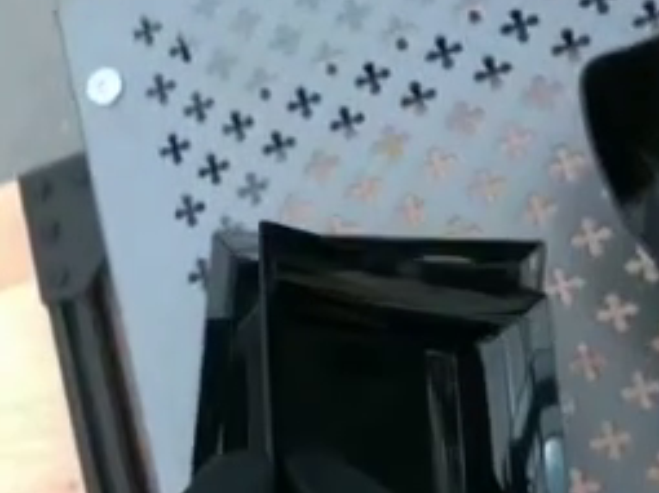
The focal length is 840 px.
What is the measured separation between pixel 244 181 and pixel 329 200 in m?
0.020

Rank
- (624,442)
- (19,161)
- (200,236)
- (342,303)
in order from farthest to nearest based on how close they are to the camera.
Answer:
(19,161)
(200,236)
(624,442)
(342,303)

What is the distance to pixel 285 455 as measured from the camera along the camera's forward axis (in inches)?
3.86

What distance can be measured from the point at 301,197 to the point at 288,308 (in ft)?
0.215

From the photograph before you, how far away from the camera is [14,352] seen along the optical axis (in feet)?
1.129

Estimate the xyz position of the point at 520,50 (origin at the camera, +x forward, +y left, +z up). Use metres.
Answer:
(0.189, -0.039, 0.041)

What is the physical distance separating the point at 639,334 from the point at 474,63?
6.6cm

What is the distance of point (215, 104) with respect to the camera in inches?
7.79

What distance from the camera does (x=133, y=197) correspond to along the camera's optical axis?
0.644 ft

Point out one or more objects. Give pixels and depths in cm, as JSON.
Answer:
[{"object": "square black mini plate", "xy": [383, 336], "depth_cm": 13.4}]

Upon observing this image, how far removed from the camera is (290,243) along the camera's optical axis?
0.420ft

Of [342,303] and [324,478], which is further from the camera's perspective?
[342,303]

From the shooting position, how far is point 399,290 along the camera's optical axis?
0.134 m

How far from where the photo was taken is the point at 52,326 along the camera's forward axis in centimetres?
33.9

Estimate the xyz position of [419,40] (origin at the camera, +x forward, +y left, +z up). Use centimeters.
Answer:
(19.3, -1.9, 4.5)

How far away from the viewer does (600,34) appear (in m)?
0.187

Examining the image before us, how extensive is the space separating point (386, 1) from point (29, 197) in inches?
8.20
